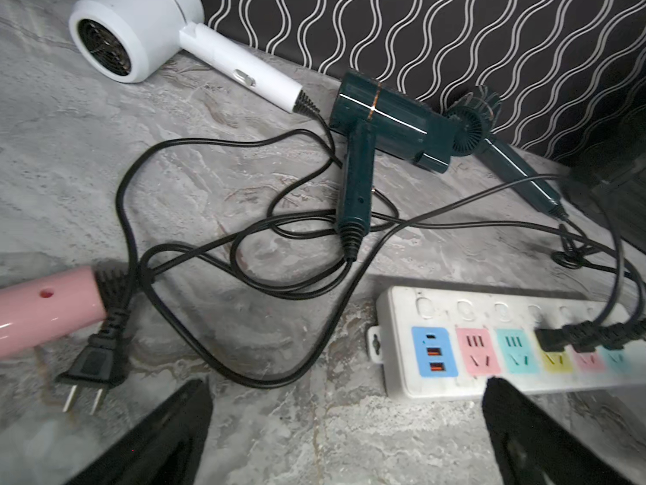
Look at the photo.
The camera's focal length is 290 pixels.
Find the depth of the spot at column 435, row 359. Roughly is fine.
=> 21 centimetres
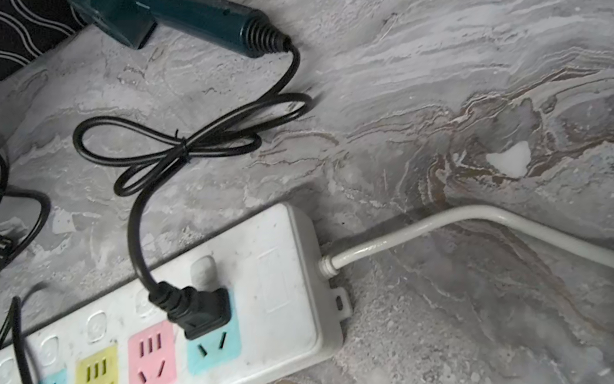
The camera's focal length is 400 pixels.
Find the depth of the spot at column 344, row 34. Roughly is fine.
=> 28 centimetres
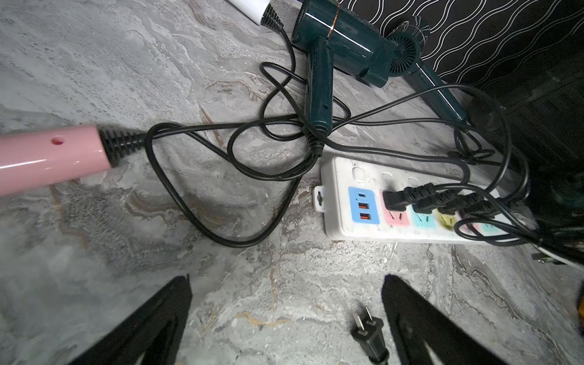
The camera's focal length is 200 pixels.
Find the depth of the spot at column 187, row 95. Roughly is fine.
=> 21 centimetres
